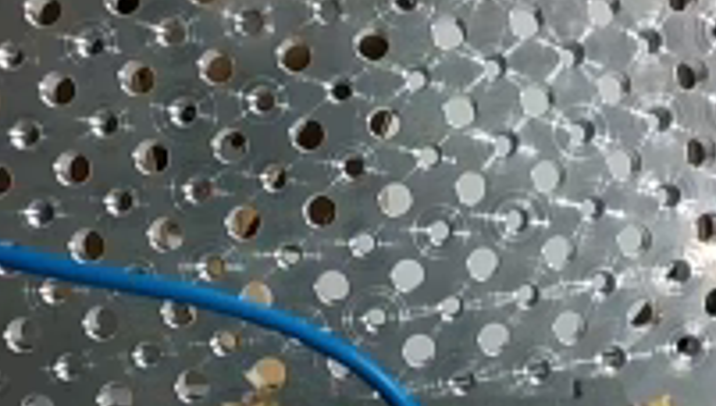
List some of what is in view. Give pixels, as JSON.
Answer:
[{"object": "cable", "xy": [30, 254]}]

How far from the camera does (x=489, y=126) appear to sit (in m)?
0.28

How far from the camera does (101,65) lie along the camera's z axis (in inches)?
11.03

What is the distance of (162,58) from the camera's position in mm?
280

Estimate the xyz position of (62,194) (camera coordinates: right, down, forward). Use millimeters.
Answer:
(-75, -2, 280)

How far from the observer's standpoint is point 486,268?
0.908 feet

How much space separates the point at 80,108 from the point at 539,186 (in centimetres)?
11.9

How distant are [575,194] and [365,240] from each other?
5.6cm

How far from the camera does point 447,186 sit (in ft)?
0.91

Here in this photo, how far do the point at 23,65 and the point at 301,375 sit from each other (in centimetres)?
10.5

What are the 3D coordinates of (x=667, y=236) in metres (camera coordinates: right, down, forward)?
(0.081, 0.009, 0.276)

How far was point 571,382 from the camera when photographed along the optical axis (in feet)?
0.91

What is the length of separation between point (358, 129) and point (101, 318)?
0.269ft

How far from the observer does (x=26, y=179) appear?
0.921 feet

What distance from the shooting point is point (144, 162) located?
284 millimetres
